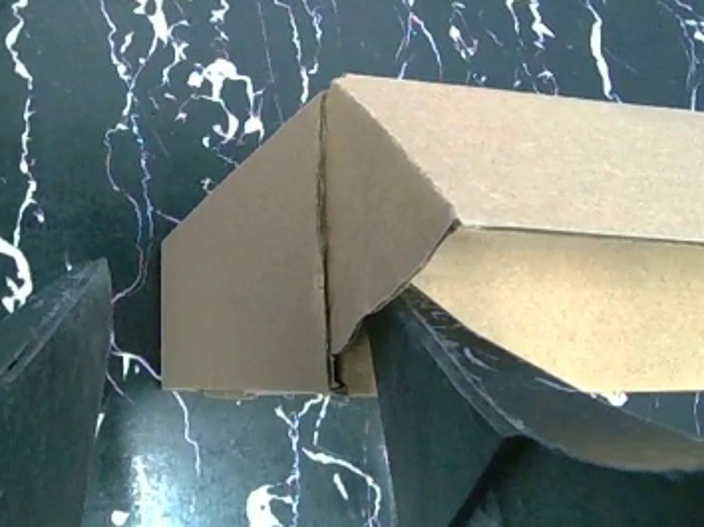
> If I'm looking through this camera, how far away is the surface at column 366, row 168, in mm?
139 millimetres
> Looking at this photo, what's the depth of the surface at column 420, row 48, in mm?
402 millimetres
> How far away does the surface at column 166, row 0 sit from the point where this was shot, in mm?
351 millimetres
